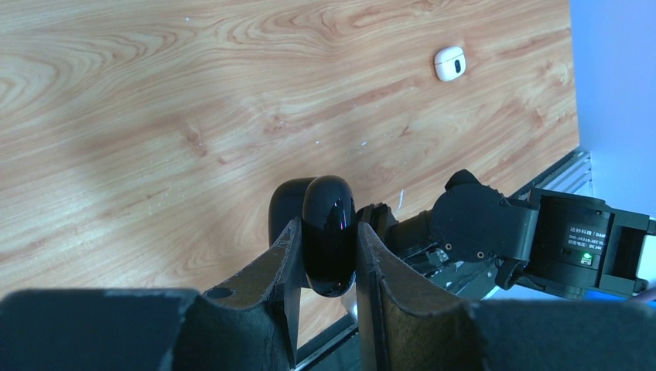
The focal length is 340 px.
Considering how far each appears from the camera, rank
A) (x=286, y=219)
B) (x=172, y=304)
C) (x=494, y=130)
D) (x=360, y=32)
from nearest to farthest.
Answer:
(x=172, y=304), (x=286, y=219), (x=360, y=32), (x=494, y=130)

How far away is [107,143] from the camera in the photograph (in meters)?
0.298

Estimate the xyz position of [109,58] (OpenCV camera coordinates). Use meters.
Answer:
(-0.198, -0.115, 0.291)

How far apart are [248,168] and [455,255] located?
234 millimetres

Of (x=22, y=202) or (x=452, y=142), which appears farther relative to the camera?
(x=452, y=142)

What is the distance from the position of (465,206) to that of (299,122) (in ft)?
0.742

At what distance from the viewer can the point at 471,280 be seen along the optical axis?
0.601 metres

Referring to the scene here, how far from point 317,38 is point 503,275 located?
319 mm

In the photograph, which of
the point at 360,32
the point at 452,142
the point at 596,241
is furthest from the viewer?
the point at 452,142

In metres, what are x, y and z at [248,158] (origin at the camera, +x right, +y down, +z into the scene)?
(-0.094, -0.033, 0.367)

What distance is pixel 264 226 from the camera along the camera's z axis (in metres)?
0.386

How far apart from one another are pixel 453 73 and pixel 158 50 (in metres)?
0.386

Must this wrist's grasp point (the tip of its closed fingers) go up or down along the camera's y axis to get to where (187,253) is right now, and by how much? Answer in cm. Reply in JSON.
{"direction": "down", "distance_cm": 5.0}

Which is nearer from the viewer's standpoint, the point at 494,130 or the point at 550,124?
the point at 494,130

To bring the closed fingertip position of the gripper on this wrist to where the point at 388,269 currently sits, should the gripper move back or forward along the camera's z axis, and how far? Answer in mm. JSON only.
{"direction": "back", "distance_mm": 54}

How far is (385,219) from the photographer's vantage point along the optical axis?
1.146 ft

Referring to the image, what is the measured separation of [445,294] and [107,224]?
32.7 cm

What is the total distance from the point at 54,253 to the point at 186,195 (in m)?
0.117

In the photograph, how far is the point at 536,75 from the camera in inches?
25.30

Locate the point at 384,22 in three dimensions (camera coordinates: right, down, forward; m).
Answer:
(0.066, -0.220, 0.440)

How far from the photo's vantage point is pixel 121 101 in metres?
0.299

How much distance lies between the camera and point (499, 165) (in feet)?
2.006

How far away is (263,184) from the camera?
37.9 cm

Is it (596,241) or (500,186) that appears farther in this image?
(500,186)

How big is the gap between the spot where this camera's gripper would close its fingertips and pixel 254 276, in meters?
0.066

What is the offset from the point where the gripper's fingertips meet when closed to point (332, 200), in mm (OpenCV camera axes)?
(1, -13, -12)

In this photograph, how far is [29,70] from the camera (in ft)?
0.871
